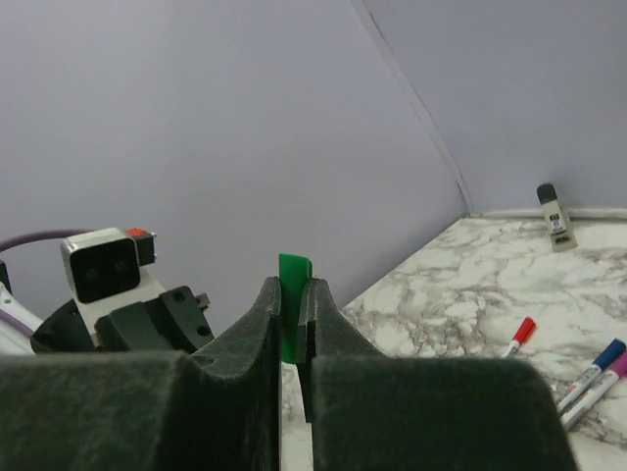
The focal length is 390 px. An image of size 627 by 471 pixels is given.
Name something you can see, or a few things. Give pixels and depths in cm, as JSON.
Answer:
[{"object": "green pen cap", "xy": [294, 280], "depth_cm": 13.8}]

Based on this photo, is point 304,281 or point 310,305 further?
point 304,281

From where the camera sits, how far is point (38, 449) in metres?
0.030

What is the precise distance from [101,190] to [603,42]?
786 millimetres

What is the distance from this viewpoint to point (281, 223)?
78.7 cm

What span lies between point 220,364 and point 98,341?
21.2 centimetres

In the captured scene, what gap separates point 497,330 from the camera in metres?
0.509

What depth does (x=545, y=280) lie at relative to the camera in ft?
1.789

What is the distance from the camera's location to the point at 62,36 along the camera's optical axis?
0.638 m

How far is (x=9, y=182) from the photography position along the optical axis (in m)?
0.626

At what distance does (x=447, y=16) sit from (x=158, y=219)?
629mm

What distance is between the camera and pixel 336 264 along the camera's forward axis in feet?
2.735

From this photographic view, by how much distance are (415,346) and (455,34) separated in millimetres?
539

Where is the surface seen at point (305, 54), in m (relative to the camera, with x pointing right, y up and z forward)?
(-0.021, 0.371, 0.782)

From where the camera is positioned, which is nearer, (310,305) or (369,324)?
(310,305)

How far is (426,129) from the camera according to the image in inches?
34.31

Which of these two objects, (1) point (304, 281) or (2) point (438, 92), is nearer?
(1) point (304, 281)

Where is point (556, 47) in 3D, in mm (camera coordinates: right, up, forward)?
(343, 269, 542)
